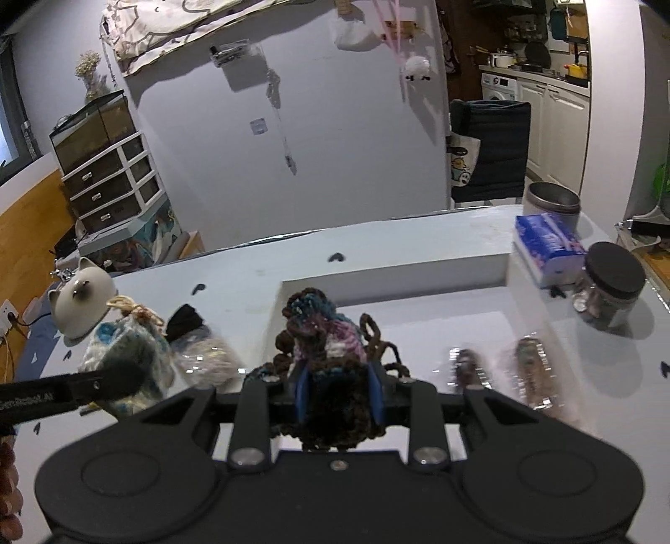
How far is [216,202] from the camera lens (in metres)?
1.21

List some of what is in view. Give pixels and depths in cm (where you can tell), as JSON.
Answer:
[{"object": "blue tissue pack", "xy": [549, 247], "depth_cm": 36.6}, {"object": "metal tin", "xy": [553, 203], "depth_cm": 42.8}, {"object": "black-lidded jar", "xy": [609, 289]}, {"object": "cat-shaped ceramic", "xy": [82, 293], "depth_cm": 48.8}]

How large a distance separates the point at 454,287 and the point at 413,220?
0.663ft

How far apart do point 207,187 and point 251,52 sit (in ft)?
1.92

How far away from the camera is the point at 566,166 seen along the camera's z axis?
160.5 cm

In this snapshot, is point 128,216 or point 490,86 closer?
point 128,216

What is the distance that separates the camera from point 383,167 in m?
1.13

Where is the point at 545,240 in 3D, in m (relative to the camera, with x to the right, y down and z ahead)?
(0.295, -0.072, 0.377)

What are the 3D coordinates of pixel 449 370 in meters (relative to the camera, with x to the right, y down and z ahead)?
(0.123, 0.090, 0.331)

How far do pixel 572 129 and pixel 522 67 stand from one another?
0.89 meters

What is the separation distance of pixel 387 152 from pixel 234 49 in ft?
2.26

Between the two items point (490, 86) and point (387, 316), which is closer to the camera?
point (387, 316)

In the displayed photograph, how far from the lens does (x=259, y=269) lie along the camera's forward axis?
54.9 cm

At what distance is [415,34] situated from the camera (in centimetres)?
76.3

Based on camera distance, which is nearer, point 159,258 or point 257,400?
point 257,400

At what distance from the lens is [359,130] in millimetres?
1033

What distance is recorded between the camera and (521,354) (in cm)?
30.2

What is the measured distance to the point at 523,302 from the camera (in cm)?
35.5
